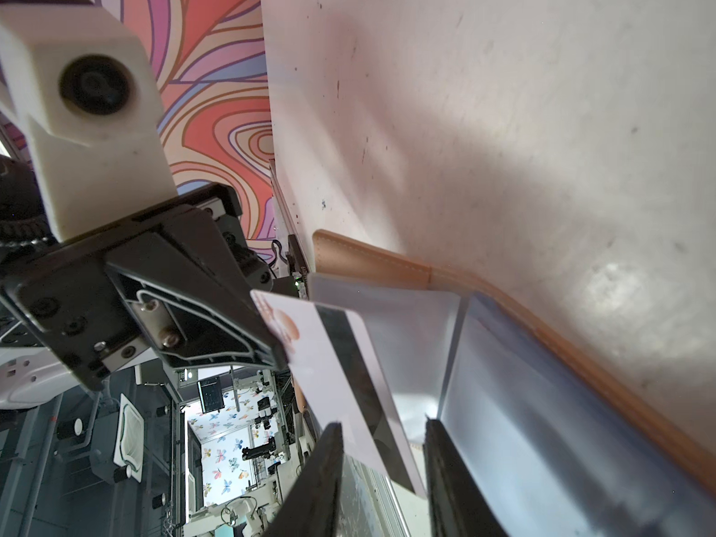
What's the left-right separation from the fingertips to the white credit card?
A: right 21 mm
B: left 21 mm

B

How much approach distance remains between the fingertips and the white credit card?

17 mm

